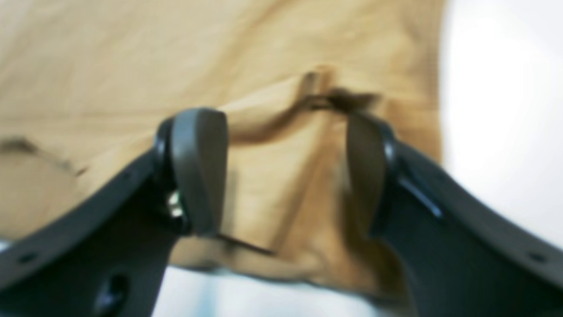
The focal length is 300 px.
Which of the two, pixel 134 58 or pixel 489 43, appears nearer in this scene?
pixel 489 43

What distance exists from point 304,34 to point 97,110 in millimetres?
157

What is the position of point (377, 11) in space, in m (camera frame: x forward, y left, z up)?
(0.159, -0.052, 0.079)

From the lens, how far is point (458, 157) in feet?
0.459

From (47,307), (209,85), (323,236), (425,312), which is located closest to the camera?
(47,307)

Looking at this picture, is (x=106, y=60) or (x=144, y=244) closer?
(x=144, y=244)

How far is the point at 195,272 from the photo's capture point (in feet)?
0.565

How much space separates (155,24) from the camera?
0.687 feet

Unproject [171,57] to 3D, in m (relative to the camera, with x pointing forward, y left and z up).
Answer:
(0.201, 0.074, 0.068)

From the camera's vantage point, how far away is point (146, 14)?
0.213m

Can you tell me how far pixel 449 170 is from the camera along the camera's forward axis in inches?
5.51

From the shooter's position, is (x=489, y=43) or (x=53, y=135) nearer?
(x=489, y=43)

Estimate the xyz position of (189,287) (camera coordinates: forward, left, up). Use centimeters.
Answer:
(17.3, 5.2, -7.4)

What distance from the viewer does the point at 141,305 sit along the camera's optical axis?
3.02 inches

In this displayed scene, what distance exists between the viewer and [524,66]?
135 mm

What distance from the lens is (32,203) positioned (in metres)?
0.195

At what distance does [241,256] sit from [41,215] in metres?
0.136

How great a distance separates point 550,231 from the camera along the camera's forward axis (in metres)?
0.125

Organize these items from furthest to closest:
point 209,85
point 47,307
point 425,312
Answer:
point 209,85 → point 425,312 → point 47,307

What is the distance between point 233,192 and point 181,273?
0.242 ft

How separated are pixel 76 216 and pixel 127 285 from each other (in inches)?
0.78

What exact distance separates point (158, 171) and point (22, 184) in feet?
0.632

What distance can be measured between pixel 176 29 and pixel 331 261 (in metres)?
0.177
